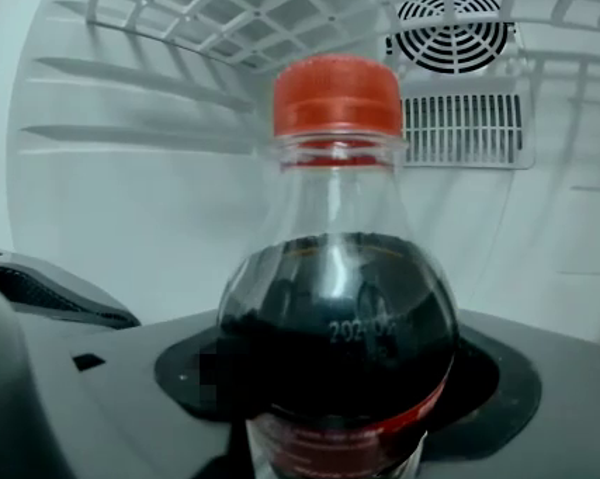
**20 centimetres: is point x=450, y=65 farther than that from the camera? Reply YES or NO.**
NO

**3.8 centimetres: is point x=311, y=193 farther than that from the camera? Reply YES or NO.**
YES

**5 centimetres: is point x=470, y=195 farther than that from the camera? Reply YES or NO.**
YES

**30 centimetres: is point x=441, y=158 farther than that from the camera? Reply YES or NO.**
NO

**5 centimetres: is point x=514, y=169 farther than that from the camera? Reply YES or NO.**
YES

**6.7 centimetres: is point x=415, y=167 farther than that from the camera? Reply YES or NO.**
YES

